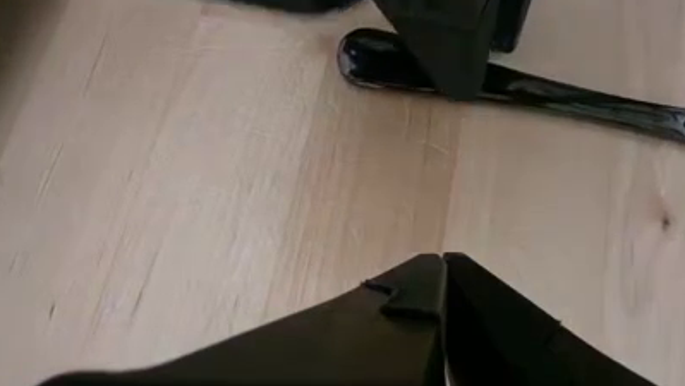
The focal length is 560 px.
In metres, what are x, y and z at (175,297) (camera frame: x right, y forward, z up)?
(-0.047, 0.161, -0.030)

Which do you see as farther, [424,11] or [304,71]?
[304,71]

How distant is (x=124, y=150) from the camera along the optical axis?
0.581 feet

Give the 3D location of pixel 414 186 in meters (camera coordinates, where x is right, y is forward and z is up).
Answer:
(0.022, 0.169, 0.002)

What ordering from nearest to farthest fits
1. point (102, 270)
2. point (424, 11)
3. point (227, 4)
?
1. point (424, 11)
2. point (102, 270)
3. point (227, 4)

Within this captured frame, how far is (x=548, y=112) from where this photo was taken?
175mm

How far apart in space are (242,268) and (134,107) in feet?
0.215

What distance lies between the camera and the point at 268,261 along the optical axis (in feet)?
0.536

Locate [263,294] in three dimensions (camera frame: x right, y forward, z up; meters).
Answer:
(-0.022, 0.160, -0.029)

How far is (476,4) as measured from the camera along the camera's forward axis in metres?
0.134

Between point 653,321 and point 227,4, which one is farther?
point 227,4

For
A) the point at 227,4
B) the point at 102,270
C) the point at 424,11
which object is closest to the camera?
the point at 424,11

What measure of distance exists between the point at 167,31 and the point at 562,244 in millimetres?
146

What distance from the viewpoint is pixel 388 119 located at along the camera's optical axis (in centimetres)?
17.6

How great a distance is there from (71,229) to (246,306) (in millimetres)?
58

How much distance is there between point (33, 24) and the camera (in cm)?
19.4

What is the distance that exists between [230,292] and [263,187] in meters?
0.033

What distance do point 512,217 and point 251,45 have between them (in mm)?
102

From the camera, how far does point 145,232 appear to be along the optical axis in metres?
0.168

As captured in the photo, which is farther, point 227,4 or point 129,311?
point 227,4

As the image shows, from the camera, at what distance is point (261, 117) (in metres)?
0.179

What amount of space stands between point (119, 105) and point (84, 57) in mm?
23

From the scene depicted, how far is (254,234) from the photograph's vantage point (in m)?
0.166
